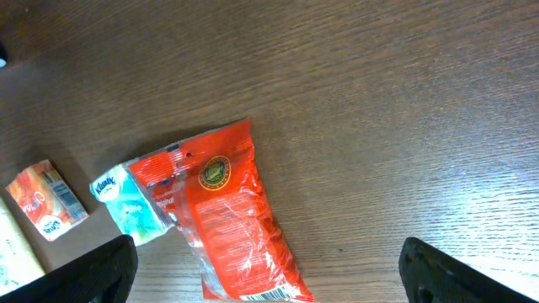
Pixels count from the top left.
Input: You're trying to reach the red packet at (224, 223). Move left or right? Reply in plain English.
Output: Relative to the end effector, the red packet at (224, 223) falls on the left.
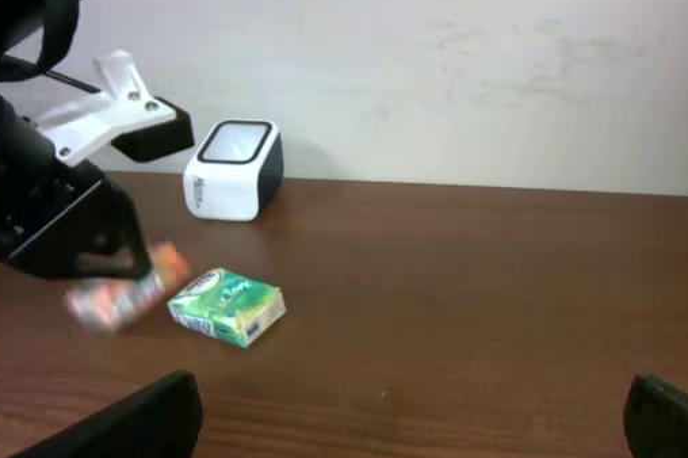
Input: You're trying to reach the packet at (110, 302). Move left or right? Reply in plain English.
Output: Relative to the end effector, the packet at (110, 302) falls on the left.
